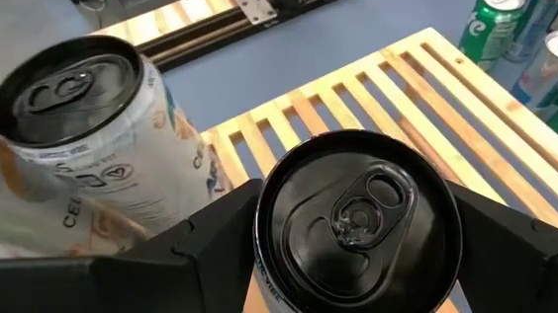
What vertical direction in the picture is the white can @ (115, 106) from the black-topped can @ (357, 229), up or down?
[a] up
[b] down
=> [a] up
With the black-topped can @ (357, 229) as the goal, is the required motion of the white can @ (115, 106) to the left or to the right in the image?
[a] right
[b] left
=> [a] right
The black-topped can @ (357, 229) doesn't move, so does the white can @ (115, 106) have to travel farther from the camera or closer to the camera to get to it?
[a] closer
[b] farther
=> [a] closer
